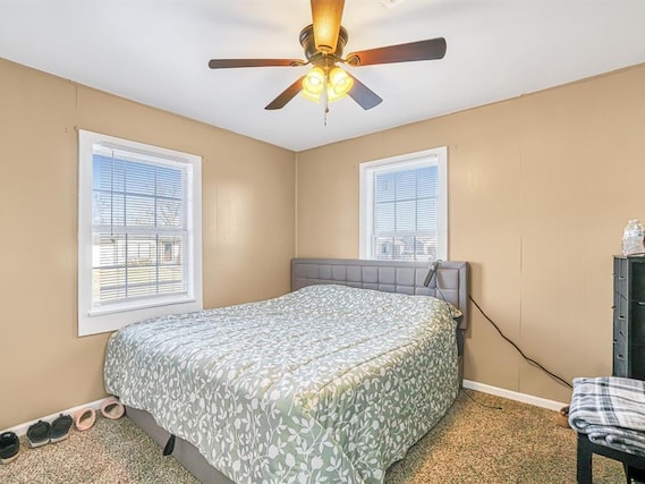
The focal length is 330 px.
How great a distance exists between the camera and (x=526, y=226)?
109 inches

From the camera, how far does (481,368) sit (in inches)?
117

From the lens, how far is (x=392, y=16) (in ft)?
5.88

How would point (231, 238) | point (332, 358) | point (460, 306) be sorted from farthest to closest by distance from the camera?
1. point (231, 238)
2. point (460, 306)
3. point (332, 358)

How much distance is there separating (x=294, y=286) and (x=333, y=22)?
3116mm

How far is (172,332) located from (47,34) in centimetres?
198

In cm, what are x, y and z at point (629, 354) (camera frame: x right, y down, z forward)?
(166, 61, 188)

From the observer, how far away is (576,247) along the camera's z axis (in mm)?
2551

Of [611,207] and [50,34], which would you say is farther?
[611,207]

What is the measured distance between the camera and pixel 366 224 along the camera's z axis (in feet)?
12.0

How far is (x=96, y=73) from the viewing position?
2309 mm

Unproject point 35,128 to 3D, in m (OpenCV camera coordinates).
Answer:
(-2.00, -0.79, 2.25)

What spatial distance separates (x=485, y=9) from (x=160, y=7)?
1691mm

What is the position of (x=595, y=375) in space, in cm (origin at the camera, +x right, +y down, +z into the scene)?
(197, 96, 249)

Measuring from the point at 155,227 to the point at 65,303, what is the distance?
35.4 inches

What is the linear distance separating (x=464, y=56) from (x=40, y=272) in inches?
126

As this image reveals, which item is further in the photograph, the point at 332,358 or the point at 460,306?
the point at 460,306

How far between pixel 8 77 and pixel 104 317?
178 cm

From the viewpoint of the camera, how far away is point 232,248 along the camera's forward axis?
3563mm

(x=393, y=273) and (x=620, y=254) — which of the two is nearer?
(x=620, y=254)

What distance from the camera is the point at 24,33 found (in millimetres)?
1882

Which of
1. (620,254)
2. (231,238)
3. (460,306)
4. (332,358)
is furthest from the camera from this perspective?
(231,238)

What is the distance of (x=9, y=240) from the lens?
2.12 meters
